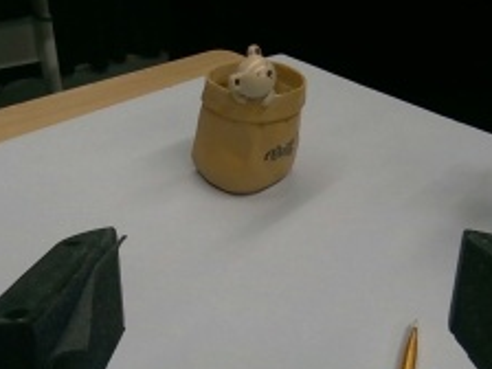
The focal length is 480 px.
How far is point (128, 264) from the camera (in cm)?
30.1
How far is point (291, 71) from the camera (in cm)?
36.9
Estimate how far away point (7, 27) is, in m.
1.541
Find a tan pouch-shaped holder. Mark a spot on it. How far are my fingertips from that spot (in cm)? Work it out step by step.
Where the fingertips would meet: at (282, 269), depth ≈ 11.4 cm
Tan pouch-shaped holder: at (249, 132), depth ≈ 33.6 cm
Forward = object depth − fingertip depth = 33.6 − 11.4 = 22.2 cm
Right of the fingertips ≈ -0.4 cm
Down from the fingertips ≈ -8.1 cm
Straight-line distance = √(forward² + right² + down²) = √(22.2² + (-0.4)² + (-8.1)²) = 23.6 cm
